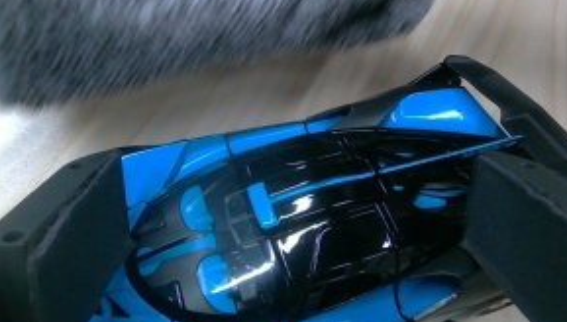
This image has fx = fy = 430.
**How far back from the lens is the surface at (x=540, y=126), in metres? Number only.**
0.115

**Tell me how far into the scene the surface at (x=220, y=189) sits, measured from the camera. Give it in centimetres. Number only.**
10.8

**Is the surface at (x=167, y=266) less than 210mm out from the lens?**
Yes

